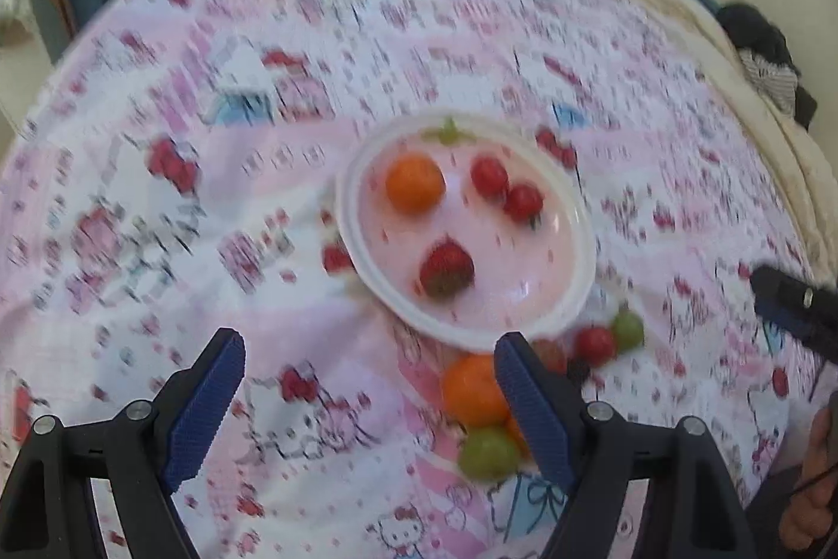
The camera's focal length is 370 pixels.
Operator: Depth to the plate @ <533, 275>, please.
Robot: 25.4 cm
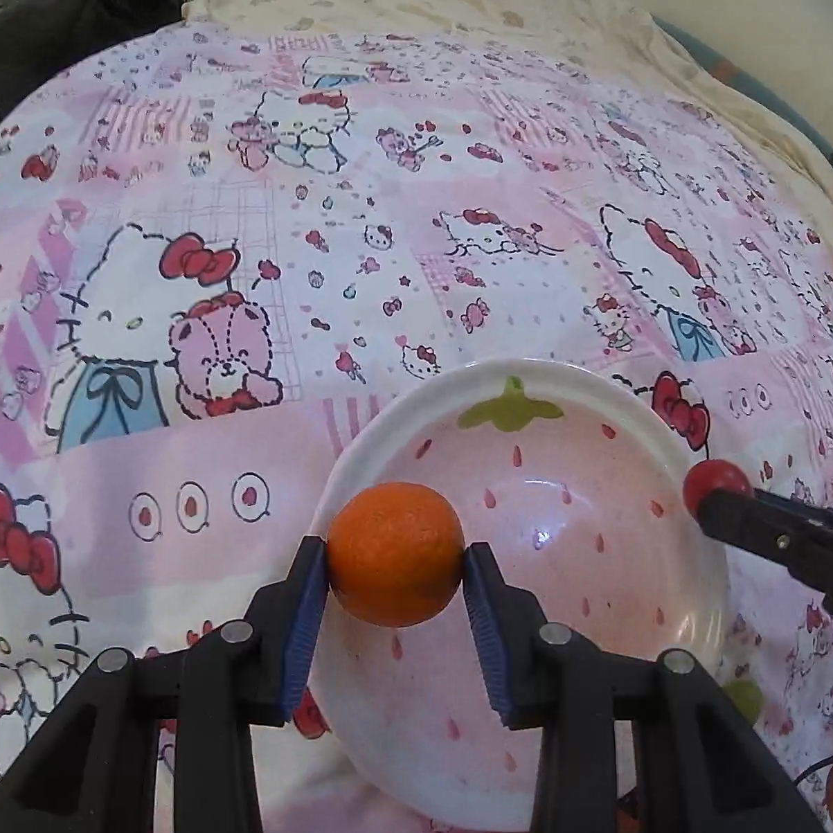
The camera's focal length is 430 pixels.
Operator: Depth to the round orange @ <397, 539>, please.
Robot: 10.6 cm
